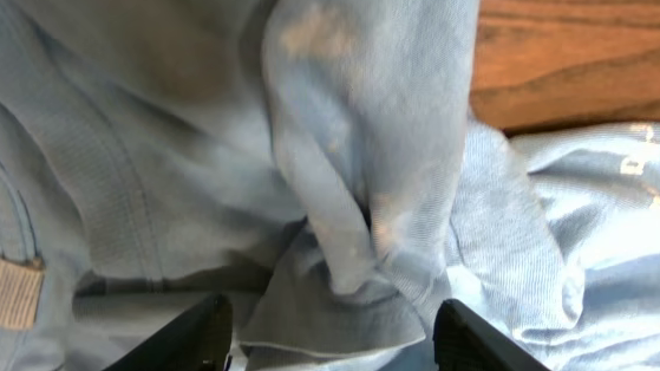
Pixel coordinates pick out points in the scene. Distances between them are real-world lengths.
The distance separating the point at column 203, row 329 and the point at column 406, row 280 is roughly 7 cm.
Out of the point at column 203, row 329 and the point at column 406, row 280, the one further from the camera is the point at column 406, row 280.
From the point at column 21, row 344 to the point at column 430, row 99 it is 17 cm.
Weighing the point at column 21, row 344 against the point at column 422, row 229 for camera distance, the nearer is the point at column 422, row 229.
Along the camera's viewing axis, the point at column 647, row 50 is 13 cm out.
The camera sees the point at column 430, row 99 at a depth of 10 cm.
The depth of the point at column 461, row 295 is 15 cm.
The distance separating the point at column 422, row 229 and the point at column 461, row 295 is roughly 5 cm.
